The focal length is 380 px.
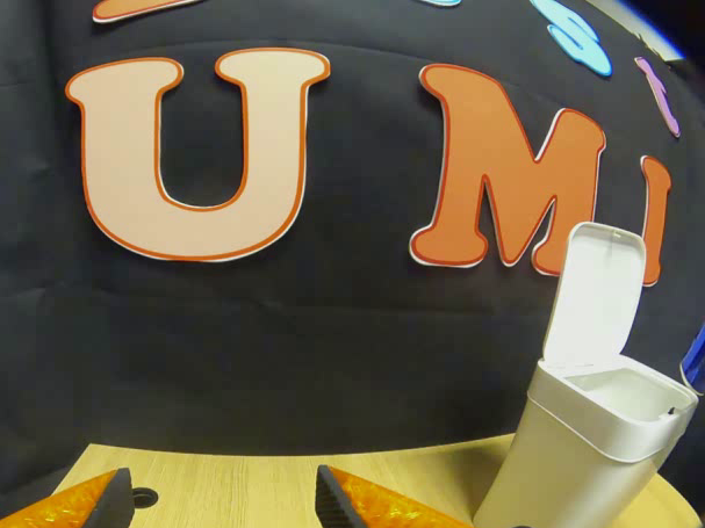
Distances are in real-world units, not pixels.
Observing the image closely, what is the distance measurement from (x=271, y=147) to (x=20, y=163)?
36.2cm

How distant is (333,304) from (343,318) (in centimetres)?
2.8

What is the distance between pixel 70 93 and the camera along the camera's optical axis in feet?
1.17

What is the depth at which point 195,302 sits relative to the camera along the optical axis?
468 mm

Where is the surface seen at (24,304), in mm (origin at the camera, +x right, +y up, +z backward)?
(-459, -53, -376)

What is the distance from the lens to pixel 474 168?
0.48 m

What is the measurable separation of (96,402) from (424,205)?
2.059ft

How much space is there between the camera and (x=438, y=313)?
0.55 m

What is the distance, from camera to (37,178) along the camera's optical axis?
37.8 centimetres

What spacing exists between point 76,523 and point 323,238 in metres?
0.44

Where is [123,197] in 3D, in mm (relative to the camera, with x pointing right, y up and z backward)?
(-286, 109, -411)

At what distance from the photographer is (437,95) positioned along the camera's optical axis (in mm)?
448

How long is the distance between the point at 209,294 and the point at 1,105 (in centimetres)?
46.5

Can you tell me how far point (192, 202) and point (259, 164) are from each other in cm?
10.3

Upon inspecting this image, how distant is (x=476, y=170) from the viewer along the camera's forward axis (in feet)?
1.58

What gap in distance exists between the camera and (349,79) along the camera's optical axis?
16.95 inches

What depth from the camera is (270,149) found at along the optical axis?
0.43 meters

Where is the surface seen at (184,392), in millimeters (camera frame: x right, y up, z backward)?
(-256, -230, -505)

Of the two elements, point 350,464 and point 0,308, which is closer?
point 0,308

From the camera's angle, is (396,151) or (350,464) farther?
(350,464)

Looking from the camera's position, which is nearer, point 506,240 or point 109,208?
point 109,208
